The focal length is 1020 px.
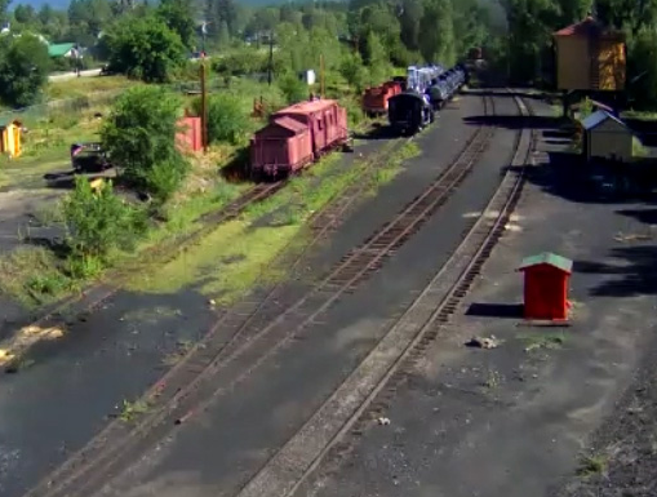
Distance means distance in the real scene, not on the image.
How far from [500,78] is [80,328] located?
67.7 m

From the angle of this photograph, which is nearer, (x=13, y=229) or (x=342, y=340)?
(x=342, y=340)

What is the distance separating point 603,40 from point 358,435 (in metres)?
51.1

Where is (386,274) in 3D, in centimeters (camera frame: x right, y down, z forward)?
(124, 56, 2205)

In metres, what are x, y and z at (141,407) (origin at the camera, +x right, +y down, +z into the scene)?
(-2.65, 2.24, 14.28)

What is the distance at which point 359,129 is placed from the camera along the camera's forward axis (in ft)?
160

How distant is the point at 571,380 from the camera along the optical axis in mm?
15685

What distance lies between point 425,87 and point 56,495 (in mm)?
43325

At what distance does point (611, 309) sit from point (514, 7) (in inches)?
2236

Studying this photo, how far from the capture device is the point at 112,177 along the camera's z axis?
3027 cm

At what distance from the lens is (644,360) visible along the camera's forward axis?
54.4 ft

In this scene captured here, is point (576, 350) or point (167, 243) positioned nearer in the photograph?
point (576, 350)

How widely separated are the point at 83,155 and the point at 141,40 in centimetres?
4004

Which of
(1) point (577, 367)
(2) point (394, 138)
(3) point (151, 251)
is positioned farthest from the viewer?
(2) point (394, 138)

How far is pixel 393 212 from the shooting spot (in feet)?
94.5

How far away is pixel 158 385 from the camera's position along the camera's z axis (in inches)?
599

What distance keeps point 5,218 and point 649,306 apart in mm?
15548

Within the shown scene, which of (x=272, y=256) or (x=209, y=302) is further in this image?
(x=272, y=256)

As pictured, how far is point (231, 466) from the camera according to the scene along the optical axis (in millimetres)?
12495

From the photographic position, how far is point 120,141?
27864mm

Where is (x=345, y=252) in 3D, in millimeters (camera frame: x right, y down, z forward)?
(388, 94, 24056)

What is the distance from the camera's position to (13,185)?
31846 millimetres

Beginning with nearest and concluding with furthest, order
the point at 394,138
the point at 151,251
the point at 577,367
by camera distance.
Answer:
1. the point at 577,367
2. the point at 151,251
3. the point at 394,138
